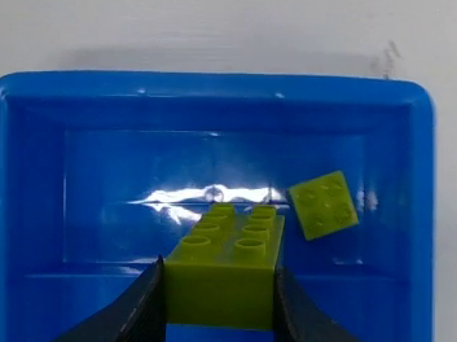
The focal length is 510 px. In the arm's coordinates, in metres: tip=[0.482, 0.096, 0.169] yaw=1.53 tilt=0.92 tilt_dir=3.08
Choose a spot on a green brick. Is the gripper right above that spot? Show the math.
Green brick: pixel (219, 277)
Spot straight below the gripper: (221, 273)
Offset right in the picture ≈ 0.000 m
Offset up in the picture ≈ 0.000 m
Picture right, in the arm's axes = (cos(yaw), sin(yaw)) = (cos(1.53), sin(1.53)) = (0.041, 0.999)
Picture up, in the arm's axes = (-sin(yaw), cos(yaw)) = (-0.999, 0.041)
Move = offset right × picture right + offset up × picture up = 0.000 × (0.041, 0.999) + 0.000 × (-0.999, 0.041) = (0.000, 0.000) m
Target = tip + move = (0.482, 0.096) + (0.000, 0.000) = (0.482, 0.096) m
Length of the move = √(0.000² + 0.000²) = 0.000 m
Lined up (within 0.02 m)? 0.000 < 0.02, so yes
